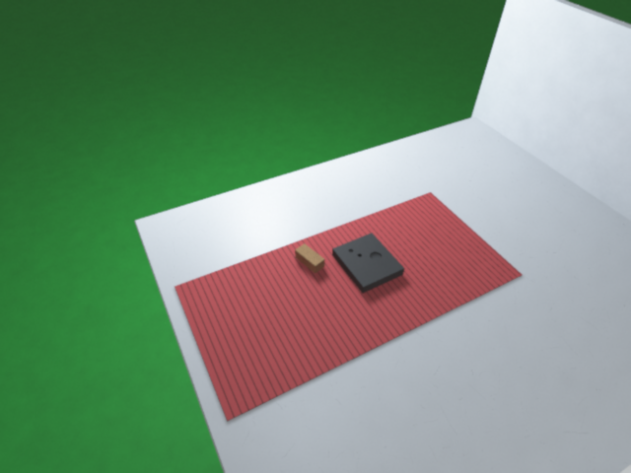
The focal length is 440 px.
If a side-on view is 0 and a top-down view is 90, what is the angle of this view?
approx. 45°

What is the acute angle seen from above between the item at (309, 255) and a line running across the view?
approx. 46°

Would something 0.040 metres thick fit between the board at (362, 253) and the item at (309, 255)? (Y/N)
N

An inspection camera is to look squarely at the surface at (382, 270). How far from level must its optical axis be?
approx. 90°

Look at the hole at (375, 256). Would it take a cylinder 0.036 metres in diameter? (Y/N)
N

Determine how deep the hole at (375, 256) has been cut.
approx. 0.004 metres

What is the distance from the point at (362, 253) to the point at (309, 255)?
approx. 0.099 metres

